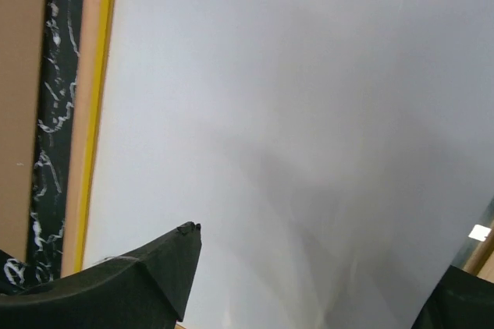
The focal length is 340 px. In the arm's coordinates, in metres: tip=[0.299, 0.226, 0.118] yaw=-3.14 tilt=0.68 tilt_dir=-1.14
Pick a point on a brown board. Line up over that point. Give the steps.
Brown board: pixel (4, 22)
Spot straight below the gripper: (327, 183)
Error right in the image ≈ -0.278 m
Error up in the image ≈ 0.119 m
Image right, in the arm's axes = (cos(yaw), sin(yaw)) = (cos(-3.14), sin(-3.14)) = (-1.000, -0.002)
Image up, in the arm's axes = (-sin(yaw), cos(yaw)) = (0.002, -1.000)
Move = error right × image right + error up × image up = -0.278 × (-1.000, -0.002) + 0.119 × (0.002, -1.000) = (0.278, -0.118) m
Target = tip + move = (0.299, 0.226) + (0.278, -0.118) = (0.577, 0.108) m
Length of the move = √(0.278² + (-0.118)²) = 0.302 m
Lined up to begin with (within 0.02 m)? 0.302 ≥ 0.02, so no
